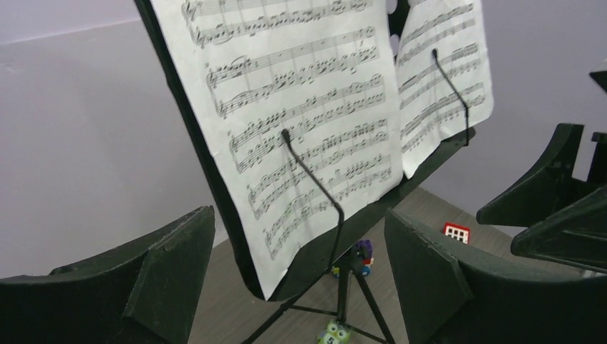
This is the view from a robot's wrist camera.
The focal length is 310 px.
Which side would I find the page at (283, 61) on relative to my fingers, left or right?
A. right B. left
B
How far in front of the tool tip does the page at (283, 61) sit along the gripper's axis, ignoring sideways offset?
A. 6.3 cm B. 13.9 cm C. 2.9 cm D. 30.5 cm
B
